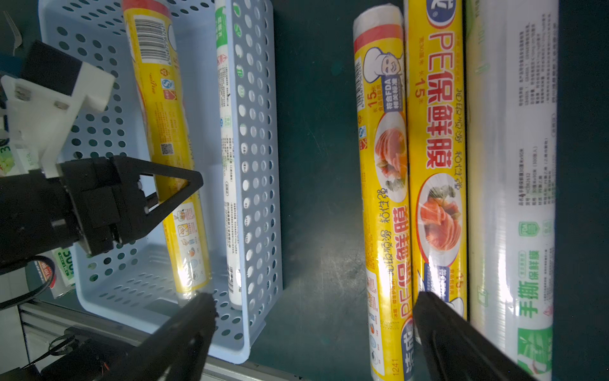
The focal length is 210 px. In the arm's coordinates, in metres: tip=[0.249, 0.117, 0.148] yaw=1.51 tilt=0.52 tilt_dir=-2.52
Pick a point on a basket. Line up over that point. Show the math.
Basket: pixel (125, 287)
Going straight down, the gripper lands at: (358, 230)
Error right in the picture ≈ -0.295 m
Error up in the picture ≈ -0.088 m
Picture right, in the arm's axes = (cos(yaw), sin(yaw)) = (cos(1.51), sin(1.51)) = (0.061, 0.998)
Picture up, in the arm's axes = (-sin(yaw), cos(yaw)) = (-0.998, 0.061)
Move = error right * picture right + error up * picture up = -0.295 * (0.061, 0.998) + (-0.088) * (-0.998, 0.061) = (0.070, -0.300) m
New position = tip + move = (0.249, 0.117) + (0.070, -0.300) = (0.319, -0.183) m
Length of the move = sqrt(0.070^2 + (-0.300)^2) = 0.308 m
Lined up before the move (within 0.02 m)? 0.308 >= 0.02, so no
